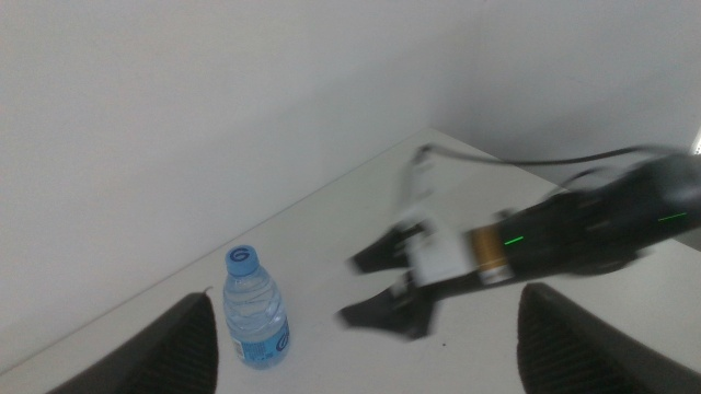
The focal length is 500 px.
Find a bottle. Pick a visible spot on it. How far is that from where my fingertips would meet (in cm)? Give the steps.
Where the fingertips would meet: pixel (366, 326), depth ~ 11.9 cm
Bottle: pixel (255, 322), depth ~ 50.4 cm
Ahead = object depth - fingertip depth = 50.4 - 11.9 = 38.5 cm
Right of the fingertips ~ -10.0 cm
Down from the fingertips ~ 9.6 cm
Distance = sqrt(ahead**2 + right**2 + down**2) = sqrt(38.5**2 + (-10.0)**2 + 9.6**2) = 40.9 cm
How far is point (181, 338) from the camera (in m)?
0.10
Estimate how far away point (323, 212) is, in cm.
77.2
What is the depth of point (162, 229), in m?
0.63
